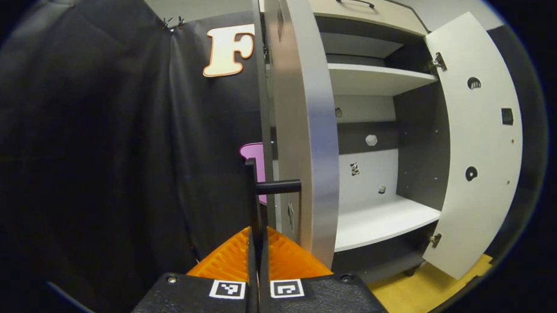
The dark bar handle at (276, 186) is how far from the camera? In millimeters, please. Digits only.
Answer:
112
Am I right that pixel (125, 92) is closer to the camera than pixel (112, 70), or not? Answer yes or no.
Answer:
no
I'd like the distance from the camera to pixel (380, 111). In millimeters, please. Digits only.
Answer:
310
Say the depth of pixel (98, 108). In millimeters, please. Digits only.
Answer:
177
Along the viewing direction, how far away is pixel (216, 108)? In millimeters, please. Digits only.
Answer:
360
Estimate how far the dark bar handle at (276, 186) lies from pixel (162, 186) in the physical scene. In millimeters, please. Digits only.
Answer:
305
